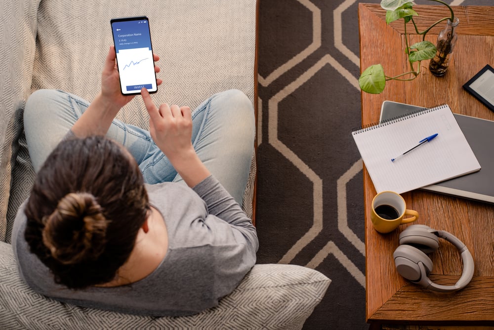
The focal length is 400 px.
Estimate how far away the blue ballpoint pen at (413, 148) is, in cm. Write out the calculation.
Edges: (390, 160), (438, 133)
True span parallel to the image plane: about 13.7 cm
Apparent span = sqrt((438 - 390)^2 + (160 - 133)^2) = 55 px
Distance from the camera = focal length * true span / apparent span = 400 * 13.7 / 55 = 99.6 cm
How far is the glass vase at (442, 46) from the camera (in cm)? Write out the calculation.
Edges: (454, 17), (436, 75)
True span parallel to the image plane: about 16.6 cm
Apparent span = sqrt((454 - 436)^2 + (75 - 17)^2) = 61 px
Distance from the camera = focal length * true span / apparent span = 400 * 16.6 / 61 = 108.9 cm
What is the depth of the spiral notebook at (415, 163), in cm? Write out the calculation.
Edges: (366, 166), (465, 136)
True span parallel to the image plane: about 26.2 cm
Apparent span = sqrt((465 - 366)^2 + (166 - 136)^2) = 103 px
Distance from the camera = focal length * true span / apparent span = 400 * 26.2 / 103 = 101.7 cm
